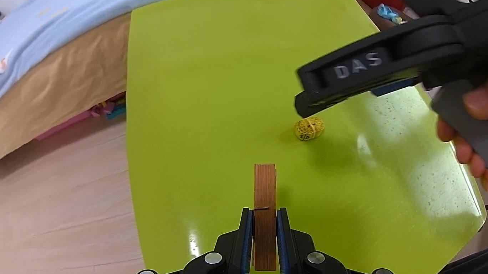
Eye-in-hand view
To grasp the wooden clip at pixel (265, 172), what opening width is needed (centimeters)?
1.2 cm
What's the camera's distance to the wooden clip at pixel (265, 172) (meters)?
0.123 m
